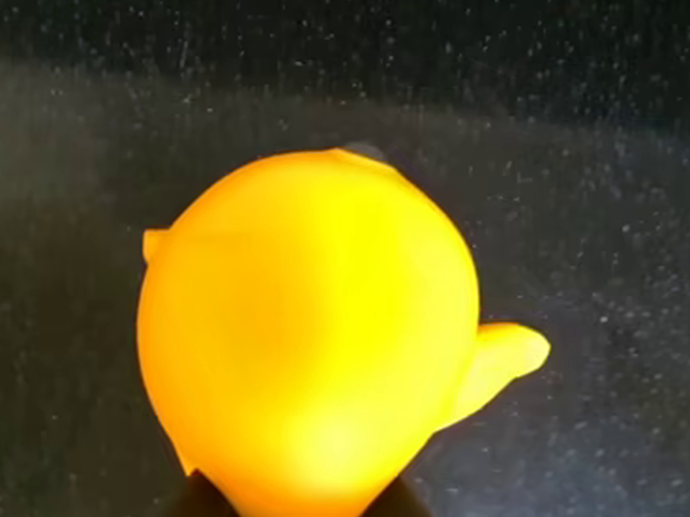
What's the depth of the orange toy located at [306, 341] in this frame?
A. 1 inch
B. 3 inches
C. 2 inches
-> B
Which one is closer up, the spot at pixel [14, 175] or the spot at pixel [252, 343]?
A. the spot at pixel [14, 175]
B. the spot at pixel [252, 343]
-> B
Range to the spot at pixel [64, 221]?
A. 2 inches
B. 8 inches
C. 4 inches
-> B
How far is the spot at pixel [150, 443] from where the picture was taken?
A. 8 inches
B. 11 inches
C. 17 inches
-> A
